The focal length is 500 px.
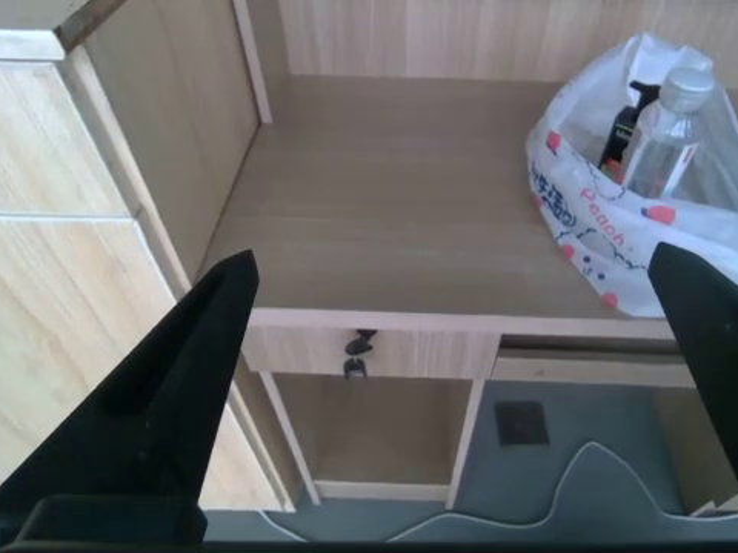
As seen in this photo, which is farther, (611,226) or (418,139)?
(418,139)

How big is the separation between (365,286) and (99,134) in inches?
9.70

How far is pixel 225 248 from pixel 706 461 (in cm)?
90.9

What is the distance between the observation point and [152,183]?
0.416 m

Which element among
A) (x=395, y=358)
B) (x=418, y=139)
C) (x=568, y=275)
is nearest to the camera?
(x=568, y=275)

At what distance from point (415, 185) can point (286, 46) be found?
30.6 cm

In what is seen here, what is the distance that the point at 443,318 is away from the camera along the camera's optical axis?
467mm

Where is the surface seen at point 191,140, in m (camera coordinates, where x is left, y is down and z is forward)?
(0.164, -0.126, 0.485)

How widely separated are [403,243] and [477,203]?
0.105 m

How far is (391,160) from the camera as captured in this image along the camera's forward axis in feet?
2.022

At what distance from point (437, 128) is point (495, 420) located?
0.669m

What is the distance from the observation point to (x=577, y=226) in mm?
483

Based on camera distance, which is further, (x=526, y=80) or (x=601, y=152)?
(x=526, y=80)

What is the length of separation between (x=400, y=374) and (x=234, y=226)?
0.792 feet

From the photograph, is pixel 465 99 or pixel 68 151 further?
pixel 465 99

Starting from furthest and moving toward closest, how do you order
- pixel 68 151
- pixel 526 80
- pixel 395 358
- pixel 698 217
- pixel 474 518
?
pixel 474 518, pixel 526 80, pixel 395 358, pixel 698 217, pixel 68 151

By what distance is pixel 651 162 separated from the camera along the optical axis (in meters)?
0.431

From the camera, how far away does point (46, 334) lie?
0.529 meters

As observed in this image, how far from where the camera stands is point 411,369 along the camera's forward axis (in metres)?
0.560

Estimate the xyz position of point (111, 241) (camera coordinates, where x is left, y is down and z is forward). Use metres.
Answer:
(0.208, -0.027, 0.425)

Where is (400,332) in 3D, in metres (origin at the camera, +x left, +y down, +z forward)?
(-0.032, 0.057, 0.506)

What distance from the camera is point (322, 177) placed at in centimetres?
59.8

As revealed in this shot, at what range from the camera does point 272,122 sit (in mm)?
669
